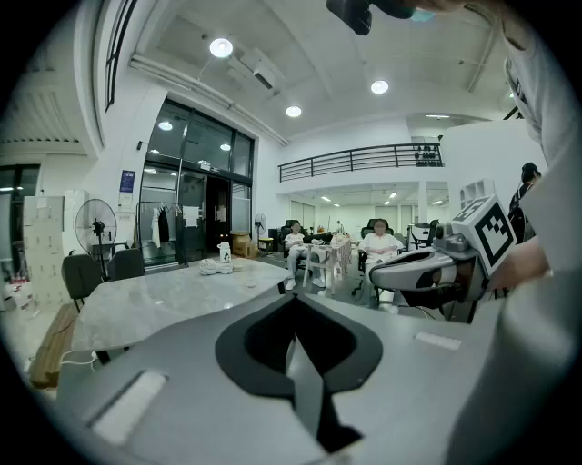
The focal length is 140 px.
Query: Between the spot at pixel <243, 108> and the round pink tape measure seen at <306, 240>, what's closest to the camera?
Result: round pink tape measure not visible
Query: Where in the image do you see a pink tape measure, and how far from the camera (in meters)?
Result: not in view
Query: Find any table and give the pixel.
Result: <173, 295>
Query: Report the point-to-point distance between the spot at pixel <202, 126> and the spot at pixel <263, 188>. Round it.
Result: 2.9 meters
